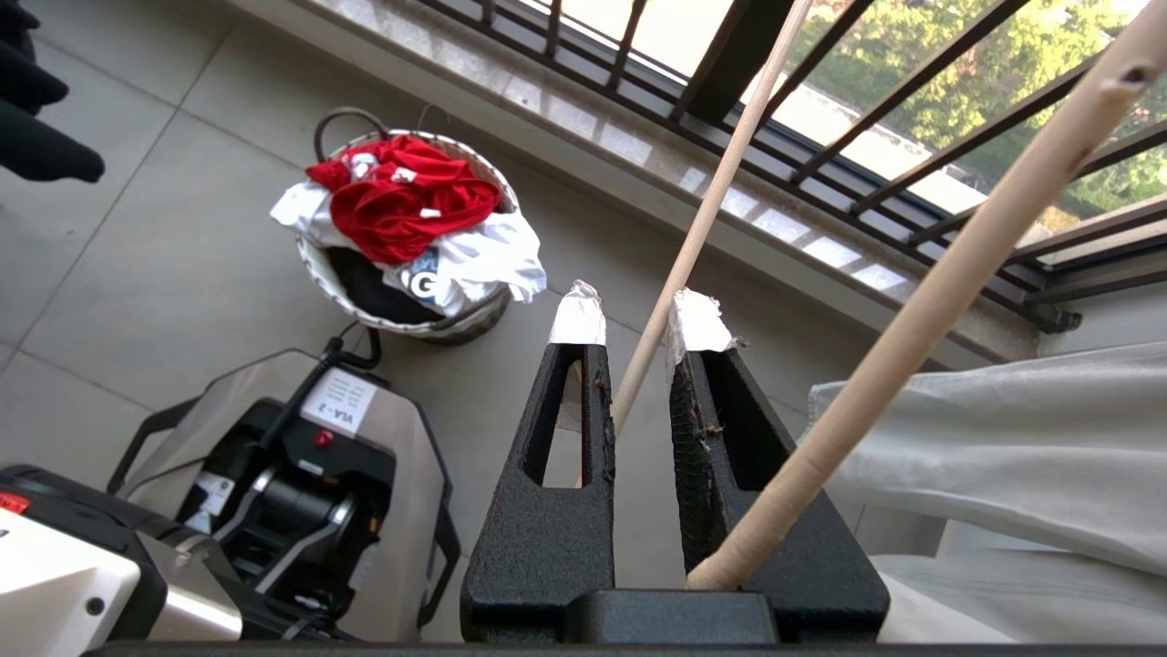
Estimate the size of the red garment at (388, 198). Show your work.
True size ~ 22.7 cm
Opposite edges: (336, 226), (461, 160)
Apparent size = sqrt((461 - 336)**2 + (226 - 160)**2) = 141 px
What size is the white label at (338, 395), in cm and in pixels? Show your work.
True size ~ 9.8 cm
Opposite edges: (325, 426), (349, 374)
Apparent size = sqrt((349 - 325)**2 + (426 - 374)**2) = 57 px
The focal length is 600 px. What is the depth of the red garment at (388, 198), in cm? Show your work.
Distance = focal length * true size / apparent size = 600 * 22.7 / 141 = 96.6 cm
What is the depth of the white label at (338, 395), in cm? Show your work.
Distance = focal length * true size / apparent size = 600 * 9.8 / 57 = 103.2 cm
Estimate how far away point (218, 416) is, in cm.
101.0
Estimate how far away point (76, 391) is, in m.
1.236
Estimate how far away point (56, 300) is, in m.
1.248
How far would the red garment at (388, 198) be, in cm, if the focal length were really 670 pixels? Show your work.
Distance = focal length * true size / apparent size = 670 * 22.7 / 141 = 107.9 cm
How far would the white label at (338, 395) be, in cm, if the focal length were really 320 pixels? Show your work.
Distance = focal length * true size / apparent size = 320 * 9.8 / 57 = 55.0 cm
